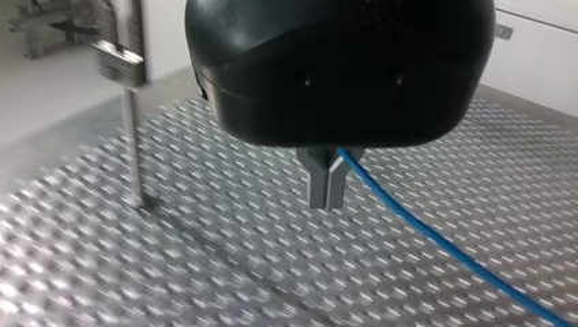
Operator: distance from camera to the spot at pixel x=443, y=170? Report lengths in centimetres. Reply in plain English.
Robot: The camera is 44.1 centimeters from the spot at pixel x=443, y=170.
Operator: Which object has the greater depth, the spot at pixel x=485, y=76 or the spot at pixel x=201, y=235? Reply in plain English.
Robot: The spot at pixel x=485, y=76 is the more distant one.
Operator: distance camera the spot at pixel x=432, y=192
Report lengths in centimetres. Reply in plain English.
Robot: About 40.8 centimeters.
